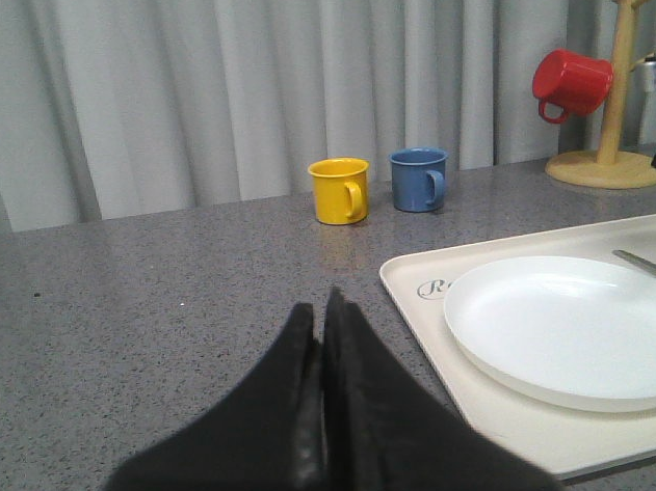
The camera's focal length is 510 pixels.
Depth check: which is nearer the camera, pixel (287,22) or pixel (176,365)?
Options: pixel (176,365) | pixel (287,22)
pixel (176,365)
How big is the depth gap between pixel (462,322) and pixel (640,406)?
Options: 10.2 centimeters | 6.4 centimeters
10.2 centimeters
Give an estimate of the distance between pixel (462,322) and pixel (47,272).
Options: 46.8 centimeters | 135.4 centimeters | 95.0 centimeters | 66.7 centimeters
46.8 centimeters
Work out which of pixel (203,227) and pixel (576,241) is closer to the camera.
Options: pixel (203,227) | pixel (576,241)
pixel (576,241)
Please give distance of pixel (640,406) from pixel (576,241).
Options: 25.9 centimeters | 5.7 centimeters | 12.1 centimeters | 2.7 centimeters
25.9 centimeters
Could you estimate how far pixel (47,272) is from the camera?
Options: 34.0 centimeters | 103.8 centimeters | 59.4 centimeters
59.4 centimeters
